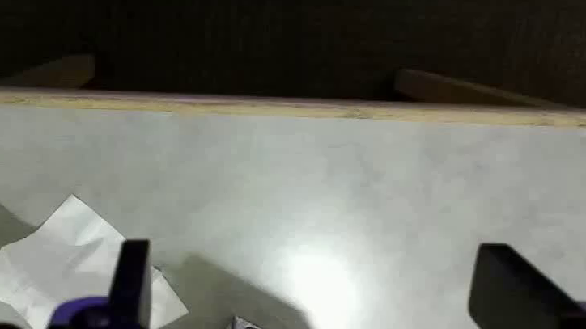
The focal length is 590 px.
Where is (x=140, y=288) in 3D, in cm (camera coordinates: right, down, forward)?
(-3.3, 2.7, 12.5)

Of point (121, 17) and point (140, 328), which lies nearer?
point (140, 328)

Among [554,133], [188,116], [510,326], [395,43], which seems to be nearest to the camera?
[510,326]

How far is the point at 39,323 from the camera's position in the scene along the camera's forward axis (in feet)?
1.39

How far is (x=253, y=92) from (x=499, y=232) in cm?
80.9

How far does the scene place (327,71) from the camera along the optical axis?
1292mm

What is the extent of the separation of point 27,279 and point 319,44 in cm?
94.2

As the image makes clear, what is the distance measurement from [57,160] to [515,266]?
1.339ft

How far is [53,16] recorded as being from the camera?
1193mm

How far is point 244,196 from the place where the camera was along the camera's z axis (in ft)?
1.65

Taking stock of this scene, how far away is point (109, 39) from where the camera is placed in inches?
47.87

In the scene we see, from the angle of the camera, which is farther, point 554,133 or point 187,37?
point 187,37

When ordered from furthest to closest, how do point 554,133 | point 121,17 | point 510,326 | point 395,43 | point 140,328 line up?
point 395,43 → point 121,17 → point 554,133 → point 510,326 → point 140,328

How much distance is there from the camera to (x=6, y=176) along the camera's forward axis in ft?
1.54

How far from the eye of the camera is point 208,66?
4.118 feet

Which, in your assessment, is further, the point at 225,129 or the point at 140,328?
the point at 225,129

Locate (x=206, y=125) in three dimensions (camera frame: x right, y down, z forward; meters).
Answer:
(-0.071, -0.032, 0.484)

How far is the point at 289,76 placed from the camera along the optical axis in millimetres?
1283

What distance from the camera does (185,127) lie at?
0.48m

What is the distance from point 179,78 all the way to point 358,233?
820 mm

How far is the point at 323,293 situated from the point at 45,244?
0.813 feet

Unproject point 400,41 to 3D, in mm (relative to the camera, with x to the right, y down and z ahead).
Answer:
(217, -255, 1299)

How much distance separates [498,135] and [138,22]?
0.89m
